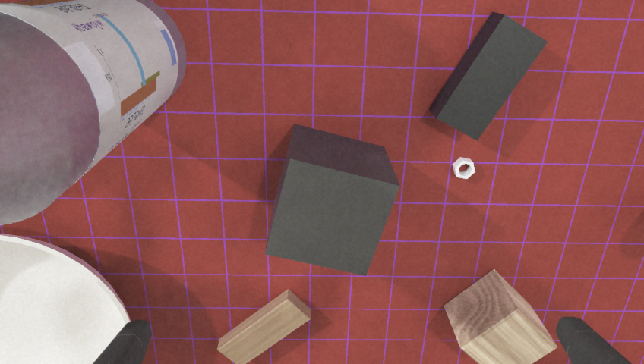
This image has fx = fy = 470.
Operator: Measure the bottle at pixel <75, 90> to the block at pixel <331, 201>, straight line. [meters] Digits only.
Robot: 0.109
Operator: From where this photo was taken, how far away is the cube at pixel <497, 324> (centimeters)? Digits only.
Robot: 24.5
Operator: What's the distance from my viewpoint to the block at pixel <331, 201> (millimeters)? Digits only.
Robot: 200
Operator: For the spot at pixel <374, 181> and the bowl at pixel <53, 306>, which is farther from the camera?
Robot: bowl at pixel <53, 306>
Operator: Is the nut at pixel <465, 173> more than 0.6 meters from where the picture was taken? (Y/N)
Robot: N.
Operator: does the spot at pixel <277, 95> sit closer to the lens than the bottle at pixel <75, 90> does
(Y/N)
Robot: N.
